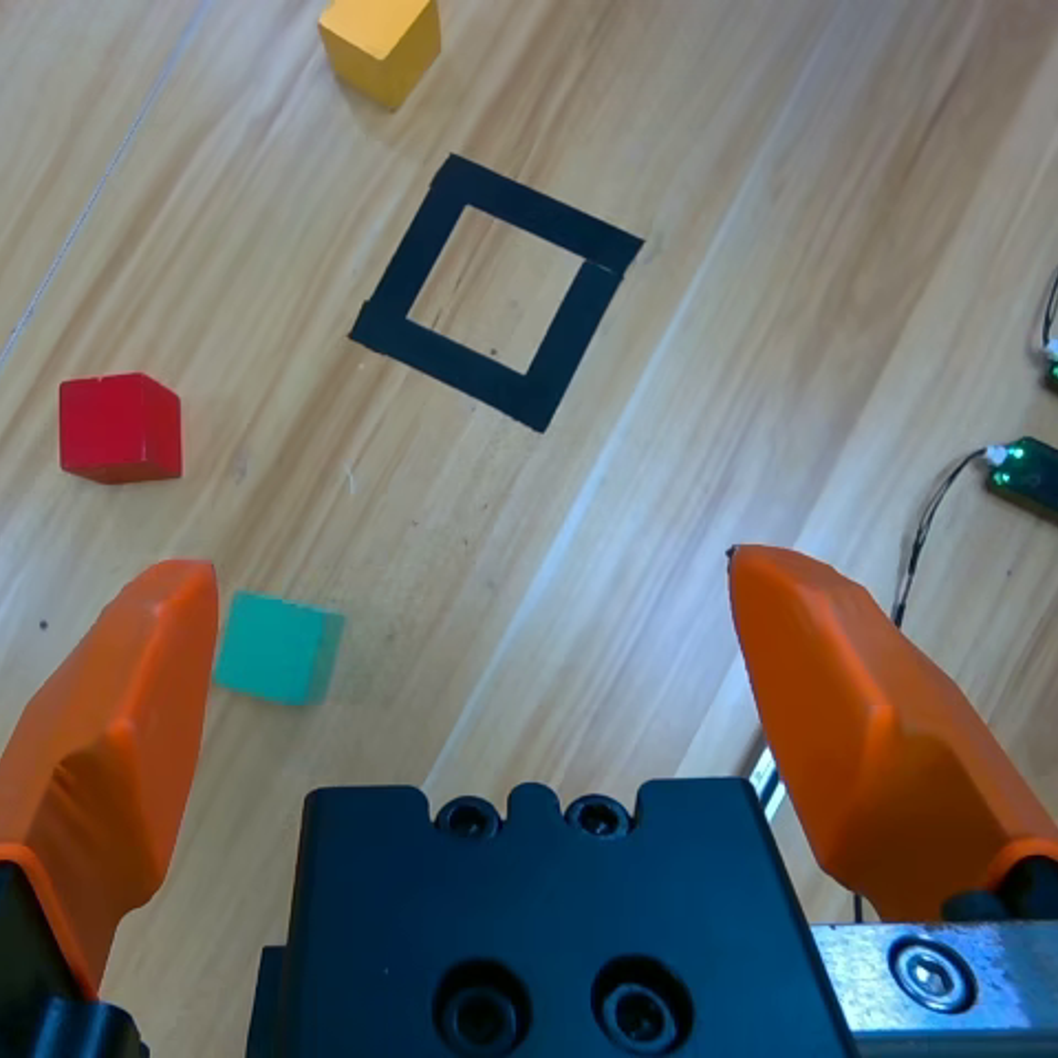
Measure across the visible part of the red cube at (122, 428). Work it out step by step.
True size ≈ 5.1 cm
Endpoints: (60, 428), (179, 428)
Size in the image = 179 - 60 = 119 px
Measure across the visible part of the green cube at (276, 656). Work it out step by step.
True size ≈ 4.1 cm
Endpoints: (266, 698), (291, 600)
Size in the image = sqrt((291 - 266)^2 + (698 - 600)^2) = 101 px
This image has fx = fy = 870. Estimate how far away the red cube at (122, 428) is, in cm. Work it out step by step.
Distance = focal length * true size / size in the image = 870 * 5.1 / 119 = 37.3 cm
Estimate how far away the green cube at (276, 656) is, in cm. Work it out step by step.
Distance = focal length * true size / size in the image = 870 * 4.1 / 101 = 35.3 cm
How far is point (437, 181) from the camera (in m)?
0.413
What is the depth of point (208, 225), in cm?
42.5
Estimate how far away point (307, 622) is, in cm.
35.5
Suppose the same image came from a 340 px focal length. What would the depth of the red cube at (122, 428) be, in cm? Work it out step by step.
Distance = focal length * true size / size in the image = 340 * 5.1 / 119 = 14.6 cm
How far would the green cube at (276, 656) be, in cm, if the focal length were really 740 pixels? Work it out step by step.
Distance = focal length * true size / size in the image = 740 * 4.1 / 101 = 30.0 cm
